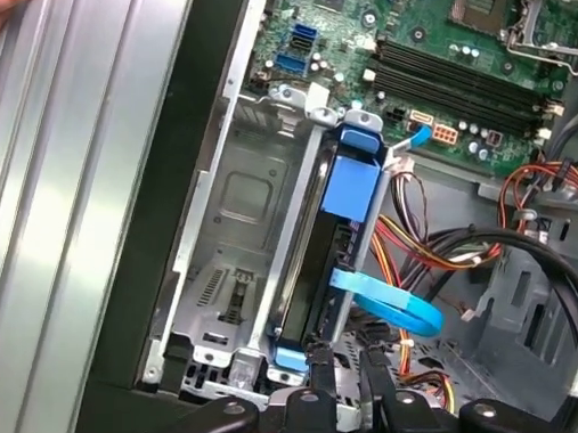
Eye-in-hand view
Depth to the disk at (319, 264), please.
Approx. 216 mm
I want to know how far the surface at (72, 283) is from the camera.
Approx. 372 mm
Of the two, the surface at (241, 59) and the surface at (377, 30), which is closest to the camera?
The surface at (241, 59)
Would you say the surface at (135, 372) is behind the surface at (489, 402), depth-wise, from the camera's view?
Yep
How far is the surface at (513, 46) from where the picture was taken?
Approx. 339 mm
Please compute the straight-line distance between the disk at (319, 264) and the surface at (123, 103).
Approx. 231 mm
